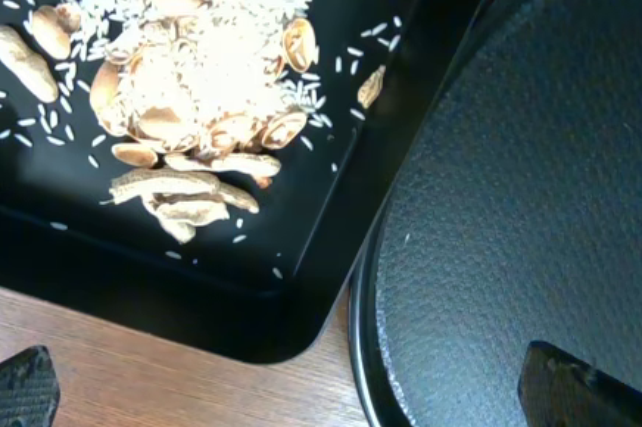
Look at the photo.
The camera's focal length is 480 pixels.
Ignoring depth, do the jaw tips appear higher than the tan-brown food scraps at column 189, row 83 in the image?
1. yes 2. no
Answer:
2. no
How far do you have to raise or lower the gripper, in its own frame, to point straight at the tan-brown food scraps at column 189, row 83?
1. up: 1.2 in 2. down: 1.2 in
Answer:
1. up: 1.2 in
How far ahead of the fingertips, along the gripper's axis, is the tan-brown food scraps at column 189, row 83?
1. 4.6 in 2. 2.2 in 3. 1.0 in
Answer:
1. 4.6 in
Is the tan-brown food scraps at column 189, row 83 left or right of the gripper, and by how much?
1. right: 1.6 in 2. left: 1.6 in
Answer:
2. left: 1.6 in
